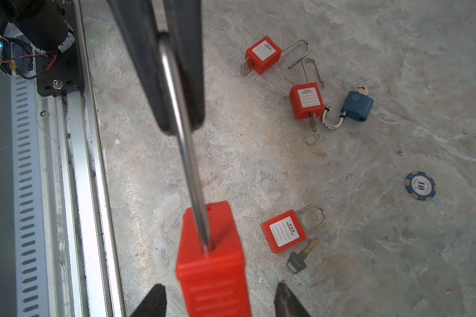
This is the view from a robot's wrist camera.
Q: Between the claim that the red padlock seen at column 218, row 311 is further left than the key seen at column 298, row 260 and the claim that the key seen at column 298, row 260 is further left than the red padlock seen at column 218, row 311, which is mistaken, the first claim or the second claim?
A: the second claim
Q: If the wrist camera rolled 180 degrees about its lens axis, on which side of the red padlock seen at column 218, row 311 would the key seen at column 298, row 260 appear, left or right?
A: left
